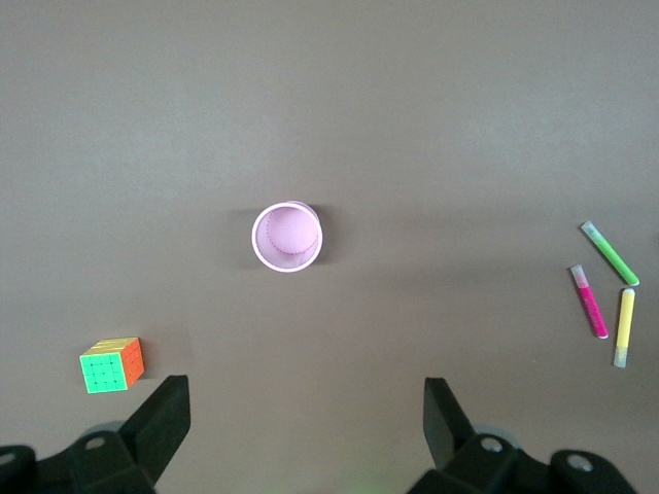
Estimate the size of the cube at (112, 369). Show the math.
Physical size ≈ 7.9 cm
Edge pixels: (108, 340), (116, 391)
Apparent size = sqrt((116 - 108)^2 + (391 - 340)^2) = 52 px
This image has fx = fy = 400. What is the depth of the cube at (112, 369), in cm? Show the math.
Depth = focal length * physical size / apparent size = 400 * 7.9 / 52 = 60.8 cm
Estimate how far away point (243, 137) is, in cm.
57.9
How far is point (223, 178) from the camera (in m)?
0.59
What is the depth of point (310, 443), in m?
0.67
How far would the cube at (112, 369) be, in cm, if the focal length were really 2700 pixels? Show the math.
Depth = focal length * physical size / apparent size = 2700 * 7.9 / 52 = 410.2 cm
